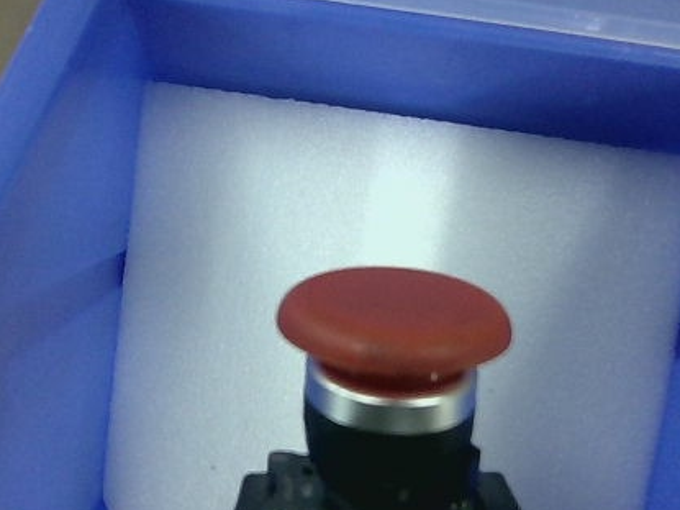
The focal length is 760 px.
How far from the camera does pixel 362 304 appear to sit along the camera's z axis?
0.462ft

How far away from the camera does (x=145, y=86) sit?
0.228 meters

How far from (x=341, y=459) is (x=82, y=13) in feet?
0.375

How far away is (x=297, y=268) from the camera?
0.238 metres

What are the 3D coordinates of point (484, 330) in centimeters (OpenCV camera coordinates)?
(2.6, 1.3, 13.6)

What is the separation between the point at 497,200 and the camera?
0.780 ft

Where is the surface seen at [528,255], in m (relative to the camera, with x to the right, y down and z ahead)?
(0.059, 0.000, 0.240)

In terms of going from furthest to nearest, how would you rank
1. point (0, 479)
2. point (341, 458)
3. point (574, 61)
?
point (574, 61) → point (0, 479) → point (341, 458)

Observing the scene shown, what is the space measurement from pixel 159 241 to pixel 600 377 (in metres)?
0.145

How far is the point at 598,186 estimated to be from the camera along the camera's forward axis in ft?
0.782

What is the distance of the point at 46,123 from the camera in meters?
0.154

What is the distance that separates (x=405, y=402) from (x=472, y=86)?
115 millimetres

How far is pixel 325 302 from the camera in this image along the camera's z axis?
5.53 inches

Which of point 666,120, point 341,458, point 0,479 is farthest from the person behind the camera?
point 666,120

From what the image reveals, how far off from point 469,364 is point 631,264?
0.419ft

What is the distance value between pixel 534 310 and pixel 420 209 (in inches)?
1.91

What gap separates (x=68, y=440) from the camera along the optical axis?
0.201 metres

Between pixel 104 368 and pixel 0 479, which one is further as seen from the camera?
pixel 104 368

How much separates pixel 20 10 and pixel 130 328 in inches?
4.56

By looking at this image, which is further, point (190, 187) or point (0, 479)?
point (190, 187)

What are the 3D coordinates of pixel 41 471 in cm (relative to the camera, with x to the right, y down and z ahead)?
(-7.2, 5.2, 18.2)

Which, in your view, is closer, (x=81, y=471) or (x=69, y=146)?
(x=69, y=146)

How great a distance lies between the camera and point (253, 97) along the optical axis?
232 mm
